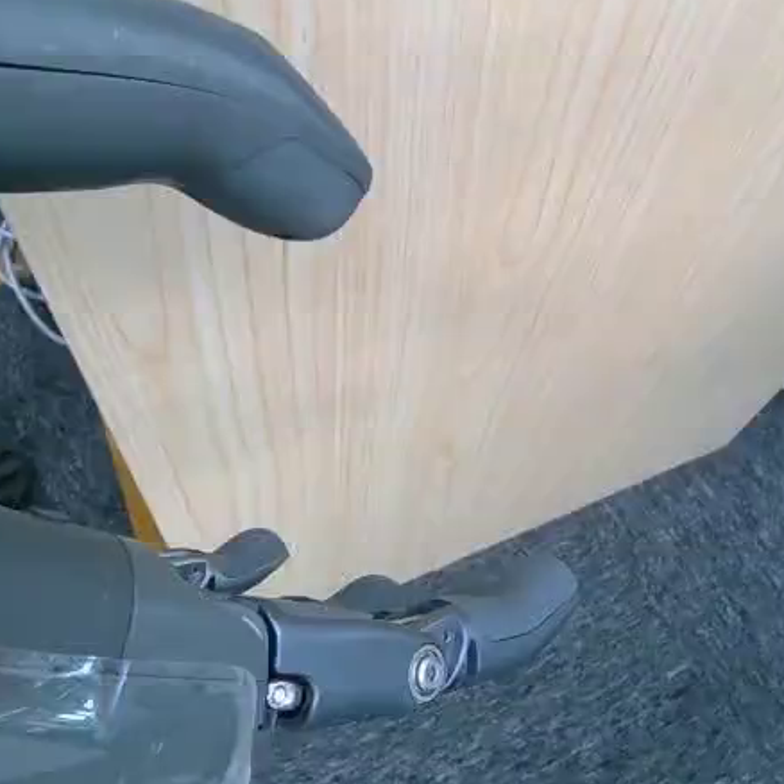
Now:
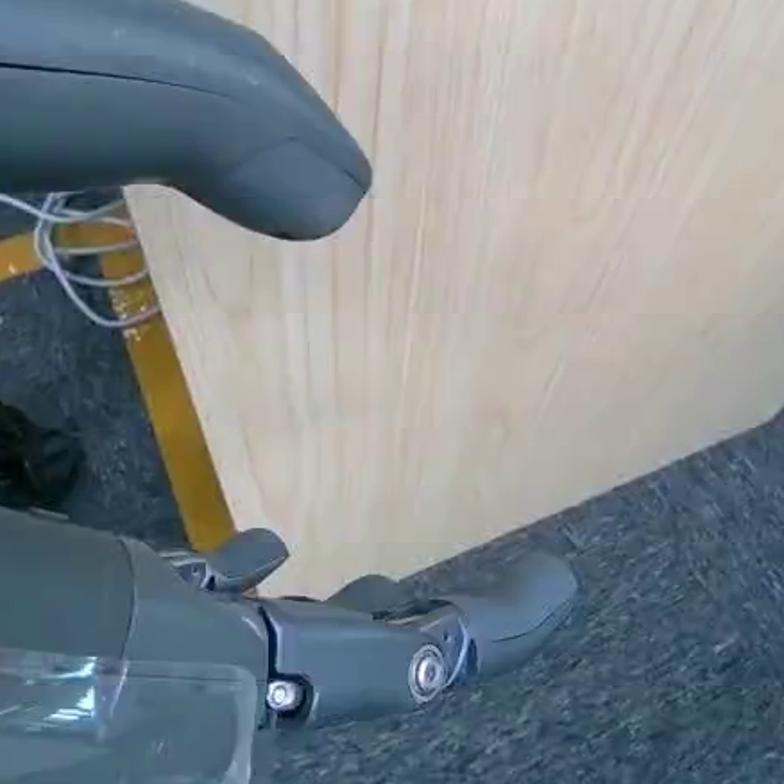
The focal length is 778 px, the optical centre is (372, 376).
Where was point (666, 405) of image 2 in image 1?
[617, 432]
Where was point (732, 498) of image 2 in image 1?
[688, 523]
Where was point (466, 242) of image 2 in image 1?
[393, 277]
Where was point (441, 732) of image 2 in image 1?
[391, 761]
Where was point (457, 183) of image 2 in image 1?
[379, 220]
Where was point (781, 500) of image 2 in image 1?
[736, 525]
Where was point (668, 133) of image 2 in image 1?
[595, 171]
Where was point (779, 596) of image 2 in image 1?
[732, 622]
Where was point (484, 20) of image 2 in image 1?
[393, 62]
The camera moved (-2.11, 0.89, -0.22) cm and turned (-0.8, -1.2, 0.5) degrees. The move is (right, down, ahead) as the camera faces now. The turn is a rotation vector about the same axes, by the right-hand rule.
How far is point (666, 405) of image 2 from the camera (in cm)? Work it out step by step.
Same point in image 1: (617, 432)
Lens distortion: small
Corrected for the turn = (617, 432) rotated by (0.8, 1.2, -0.5) degrees = (635, 419)
Parallax in x = 635 - 666 = -31 px
Pixels from centre = 635 - 372 = 263 px
Depth = (focal length × move right - pixels from centre × move ahead) / parallax = (778 × (-2.11) - 263 × (-0.22)) / (-31) = (-1641.58 - (-57.86)) / (-31) = -1583.72 / (-31) = 51.1 cm
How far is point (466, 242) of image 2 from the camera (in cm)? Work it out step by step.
Same point in image 1: (393, 277)
Lens distortion: small
Corrected for the turn = (393, 277) rotated by (0.8, 1.2, -0.5) degrees = (408, 266)
Parallax in x = 408 - 466 = -58 px
Pixels from centre = 408 - 372 = 36 px
Depth = (focal length × move right - pixels from centre × move ahead) / parallax = (778 × (-2.11) - 36 × (-0.22)) / (-58) = (-1641.58 - (-7.92)) / (-58) = -1633.66 / (-58) = 28.2 cm
